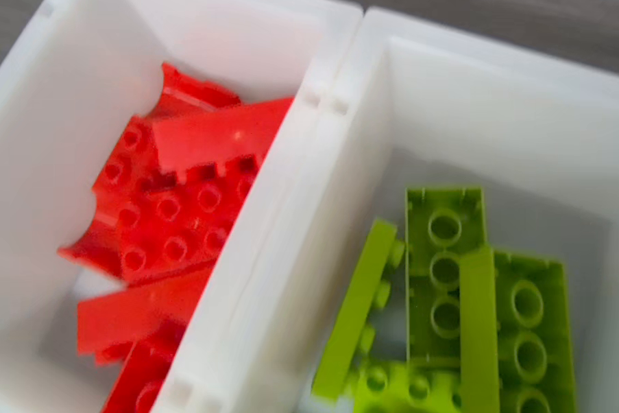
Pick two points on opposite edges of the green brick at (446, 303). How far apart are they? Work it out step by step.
Actual size ≈ 6.4 cm
Edge pixels: (446, 189), (446, 367)
Size in the image = 367 − 189 = 178 px
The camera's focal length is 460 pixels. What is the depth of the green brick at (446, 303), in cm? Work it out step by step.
Depth = focal length × actual size / size in the image = 460 × 6.4 / 178 = 16.5 cm
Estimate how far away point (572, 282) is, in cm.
19.0
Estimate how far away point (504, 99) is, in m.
0.15
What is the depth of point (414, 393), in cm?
17.1
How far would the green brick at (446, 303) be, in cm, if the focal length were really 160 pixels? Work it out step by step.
Depth = focal length × actual size / size in the image = 160 × 6.4 / 178 = 5.8 cm
